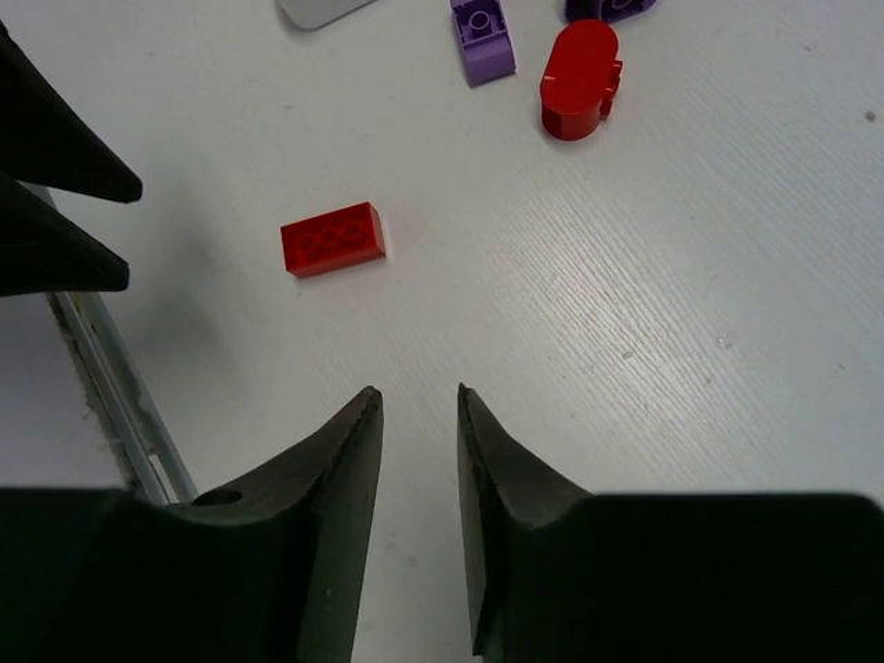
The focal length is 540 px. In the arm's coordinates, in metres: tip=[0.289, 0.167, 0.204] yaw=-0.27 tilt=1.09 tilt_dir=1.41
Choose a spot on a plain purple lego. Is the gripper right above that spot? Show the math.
Plain purple lego: at (479, 24)
Where the gripper would land: (494, 426)
Error right in the image: about -0.005 m
Error up in the image: about 0.266 m
Image right, in the arm's axes = (cos(yaw), sin(yaw)) = (cos(-0.27), sin(-0.27)) = (0.964, -0.267)
Image up, in the arm's axes = (-sin(yaw), cos(yaw)) = (0.267, 0.964)
Move = error right * image right + error up * image up = -0.005 * (0.964, -0.267) + 0.266 * (0.267, 0.964) = (0.066, 0.258) m
Target = tip + move = (0.289, 0.167) + (0.066, 0.258) = (0.355, 0.425) m
Distance to move = sqrt(0.066^2 + 0.258^2) = 0.266 m
Lined up (within 0.02 m)? 0.266 >= 0.02, so no
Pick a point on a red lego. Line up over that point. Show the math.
Red lego: at (336, 241)
Where the gripper would land: (494, 426)
Error right in the image: about -0.100 m
Error up in the image: about 0.119 m
Image right, in the arm's axes = (cos(yaw), sin(yaw)) = (cos(-0.27), sin(-0.27)) = (0.964, -0.267)
Image up, in the arm's axes = (-sin(yaw), cos(yaw)) = (0.267, 0.964)
Move = error right * image right + error up * image up = -0.100 * (0.964, -0.267) + 0.119 * (0.267, 0.964) = (-0.065, 0.141) m
Target = tip + move = (0.289, 0.167) + (-0.065, 0.141) = (0.224, 0.308) m
Distance to move = sqrt((-0.065)^2 + 0.141^2) = 0.155 m
Already lined up (within 0.02 m)? 0.155 >= 0.02, so no
